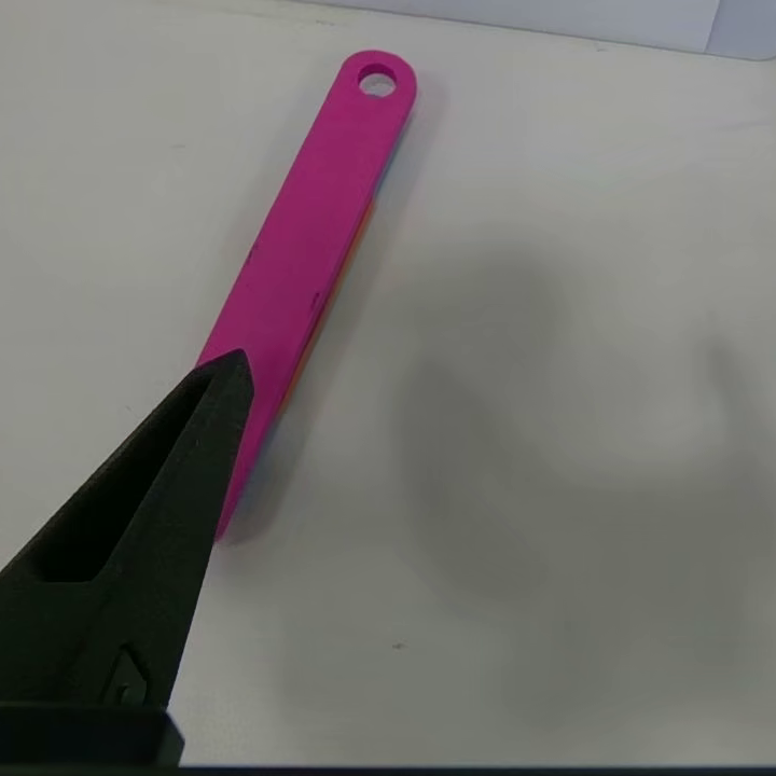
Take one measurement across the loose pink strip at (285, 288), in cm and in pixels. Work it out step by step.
Actual span ~ 2.2 cm
Edges: (242, 268), (328, 308)
Span in the image = sqrt((328 - 242)**2 + (308 - 268)**2) = 95 px
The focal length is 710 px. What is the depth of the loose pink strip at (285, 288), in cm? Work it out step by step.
Depth = focal length * actual span / span in the image = 710 * 2.2 / 95 = 16.4 cm
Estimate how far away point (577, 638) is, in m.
0.159
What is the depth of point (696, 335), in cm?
18.1
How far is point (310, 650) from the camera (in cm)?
15.4
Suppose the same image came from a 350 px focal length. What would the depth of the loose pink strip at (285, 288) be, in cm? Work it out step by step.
Depth = focal length * actual span / span in the image = 350 * 2.2 / 95 = 8.1 cm
